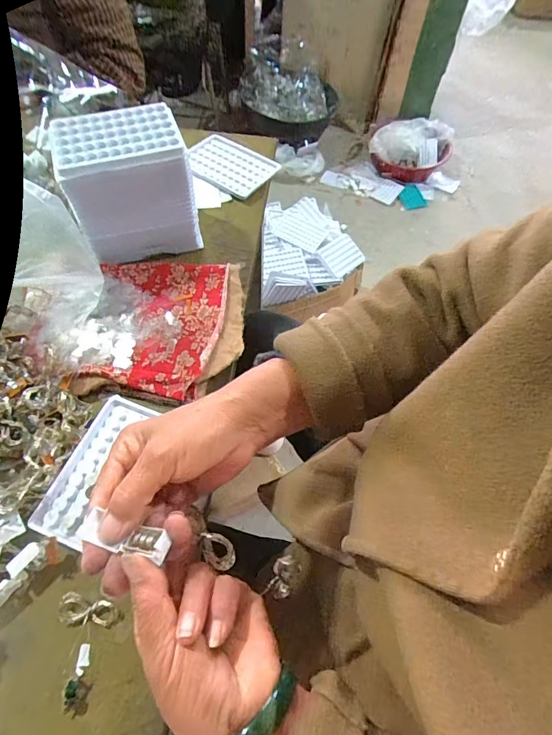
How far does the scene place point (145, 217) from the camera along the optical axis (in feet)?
1.43

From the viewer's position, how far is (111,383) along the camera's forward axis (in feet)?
1.26

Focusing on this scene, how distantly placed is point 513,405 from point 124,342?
352 millimetres

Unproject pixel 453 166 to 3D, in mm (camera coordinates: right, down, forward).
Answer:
(772, -874, 1688)

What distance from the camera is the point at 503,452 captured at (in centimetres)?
18.9

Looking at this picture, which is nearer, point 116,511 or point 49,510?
point 116,511

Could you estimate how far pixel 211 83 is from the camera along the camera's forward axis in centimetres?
160.8

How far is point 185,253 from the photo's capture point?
1.598ft

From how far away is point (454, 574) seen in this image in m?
0.19

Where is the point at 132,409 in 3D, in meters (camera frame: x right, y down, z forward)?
(-0.140, 0.041, 0.377)

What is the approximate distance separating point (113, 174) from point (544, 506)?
42.8 centimetres

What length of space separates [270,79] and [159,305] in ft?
5.55

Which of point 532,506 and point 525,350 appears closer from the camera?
point 532,506

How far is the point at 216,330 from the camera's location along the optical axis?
41.7 cm

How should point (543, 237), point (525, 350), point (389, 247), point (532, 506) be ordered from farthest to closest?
point (389, 247)
point (543, 237)
point (525, 350)
point (532, 506)

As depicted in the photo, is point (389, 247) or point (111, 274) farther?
point (389, 247)

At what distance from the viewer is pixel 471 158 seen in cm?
172.4

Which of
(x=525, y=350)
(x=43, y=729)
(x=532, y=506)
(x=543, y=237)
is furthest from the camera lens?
(x=43, y=729)

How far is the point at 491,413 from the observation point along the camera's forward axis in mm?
194

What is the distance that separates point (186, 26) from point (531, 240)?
1606 mm

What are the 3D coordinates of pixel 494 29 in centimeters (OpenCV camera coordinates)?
(92.7, -143.7, 164.6)

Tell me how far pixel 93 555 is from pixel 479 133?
2.26 m

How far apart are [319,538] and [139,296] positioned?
1.047ft
